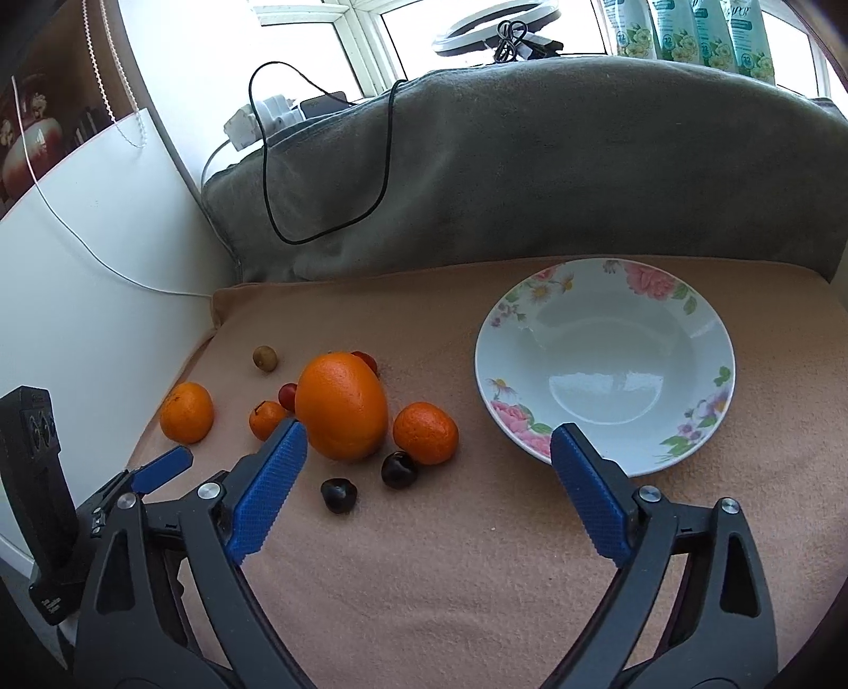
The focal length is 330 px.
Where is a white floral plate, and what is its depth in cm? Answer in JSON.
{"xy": [614, 347], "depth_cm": 20.7}
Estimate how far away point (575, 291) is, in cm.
23.9
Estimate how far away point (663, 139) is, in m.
0.16
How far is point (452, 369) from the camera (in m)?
0.25
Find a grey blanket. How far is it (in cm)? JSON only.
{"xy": [572, 156], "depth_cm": 20.2}
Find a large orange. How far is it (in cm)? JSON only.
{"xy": [339, 400], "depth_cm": 19.4}
